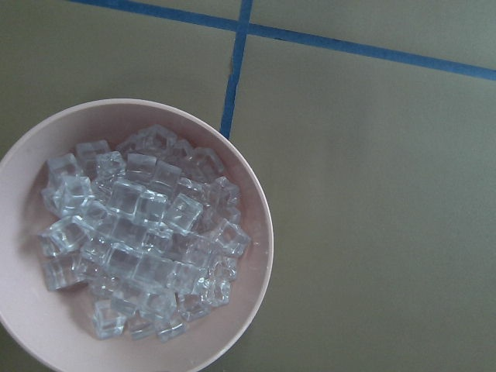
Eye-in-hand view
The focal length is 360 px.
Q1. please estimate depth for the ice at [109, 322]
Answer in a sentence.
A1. From where the picture was taken, the ice at [109, 322] is about 292 mm away.

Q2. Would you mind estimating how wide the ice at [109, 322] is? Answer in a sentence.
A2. Width-wise, the ice at [109, 322] comes in at 25 mm.

